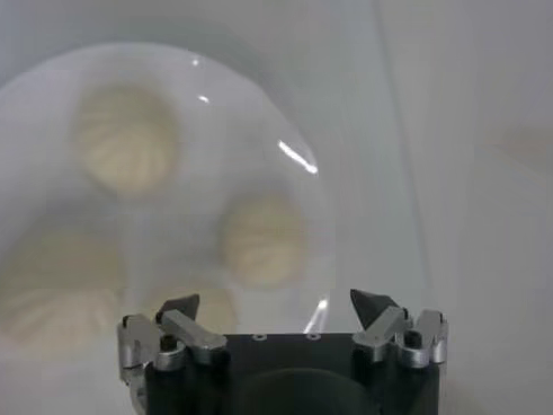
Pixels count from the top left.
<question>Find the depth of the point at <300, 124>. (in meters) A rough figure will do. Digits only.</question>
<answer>0.40</answer>
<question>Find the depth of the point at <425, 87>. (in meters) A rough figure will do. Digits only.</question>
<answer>0.47</answer>
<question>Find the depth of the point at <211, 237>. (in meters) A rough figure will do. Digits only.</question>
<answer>0.32</answer>
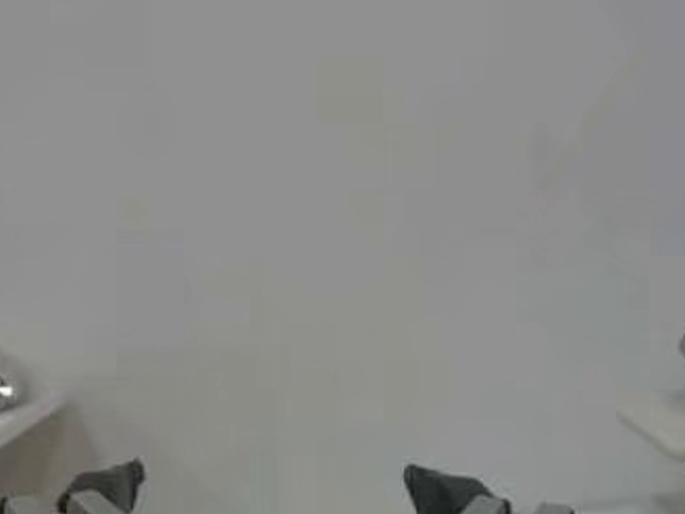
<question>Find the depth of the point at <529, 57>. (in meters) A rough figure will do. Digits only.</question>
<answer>0.70</answer>
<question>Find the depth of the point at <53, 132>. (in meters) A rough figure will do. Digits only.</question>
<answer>0.71</answer>
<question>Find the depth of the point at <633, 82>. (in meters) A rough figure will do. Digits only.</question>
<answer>0.70</answer>
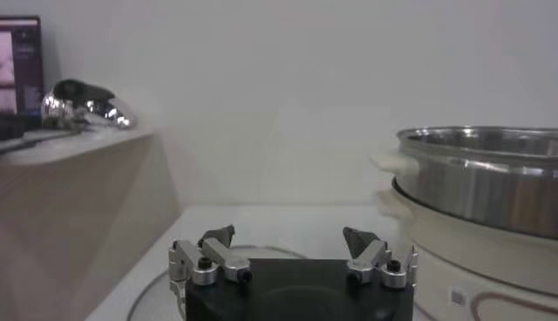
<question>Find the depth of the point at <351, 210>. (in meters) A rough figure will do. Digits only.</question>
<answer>0.69</answer>
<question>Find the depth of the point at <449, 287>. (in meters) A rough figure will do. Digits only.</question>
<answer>0.33</answer>
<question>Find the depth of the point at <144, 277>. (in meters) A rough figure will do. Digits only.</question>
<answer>0.47</answer>
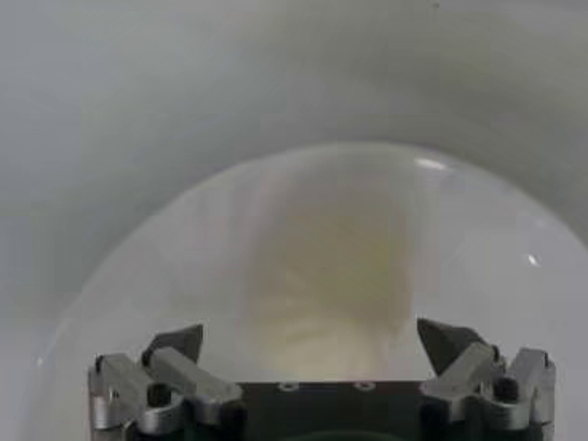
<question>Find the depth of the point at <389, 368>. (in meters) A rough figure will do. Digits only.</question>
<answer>0.27</answer>
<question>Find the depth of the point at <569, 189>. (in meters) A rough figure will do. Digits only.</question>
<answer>0.29</answer>
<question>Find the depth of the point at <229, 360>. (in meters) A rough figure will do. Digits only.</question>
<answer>0.26</answer>
